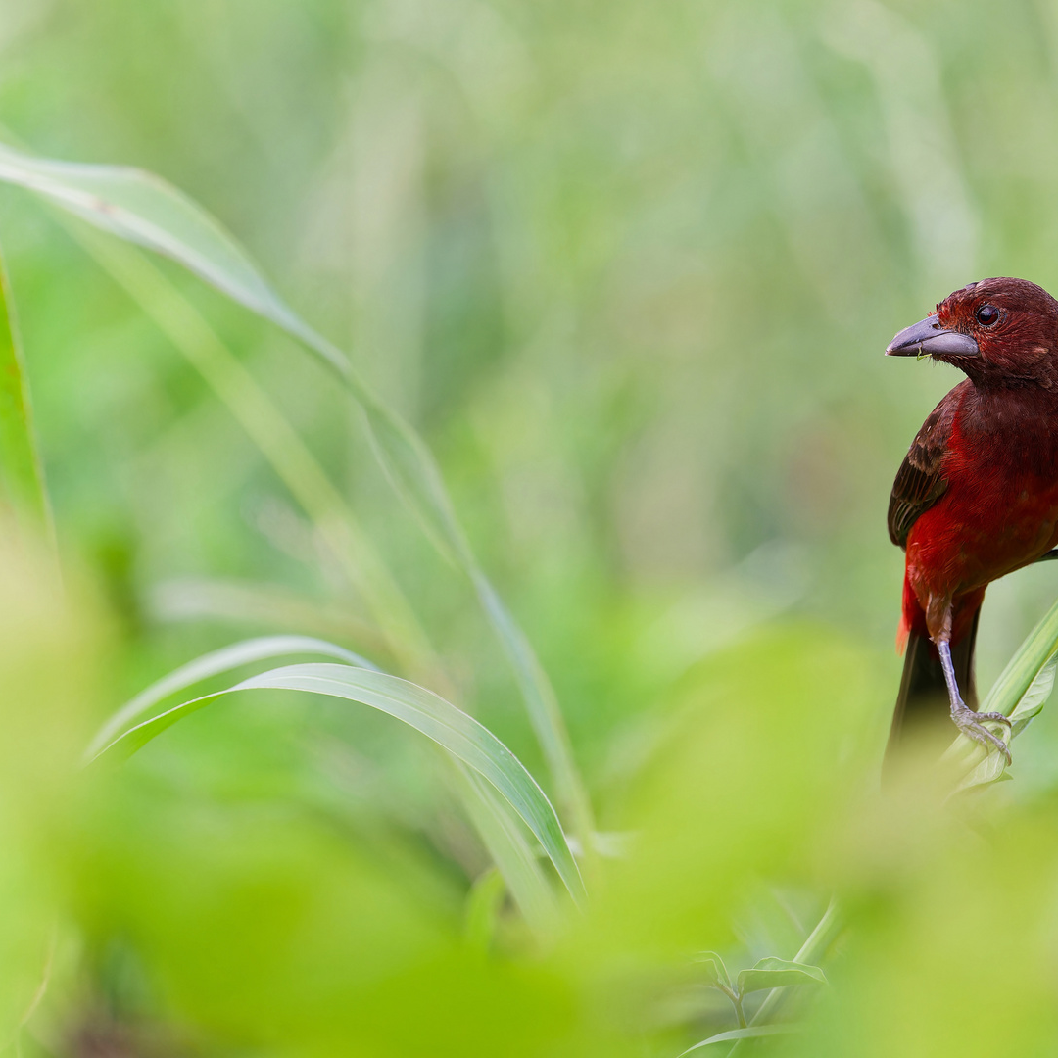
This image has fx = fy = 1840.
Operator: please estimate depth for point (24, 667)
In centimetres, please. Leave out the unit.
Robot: 21.4
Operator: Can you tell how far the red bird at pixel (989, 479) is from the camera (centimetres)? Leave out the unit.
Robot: 47.0
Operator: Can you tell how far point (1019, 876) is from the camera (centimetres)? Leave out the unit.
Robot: 22.0
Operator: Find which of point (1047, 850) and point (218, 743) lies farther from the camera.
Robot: point (218, 743)
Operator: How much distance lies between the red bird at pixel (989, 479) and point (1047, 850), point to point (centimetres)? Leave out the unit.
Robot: 25.7
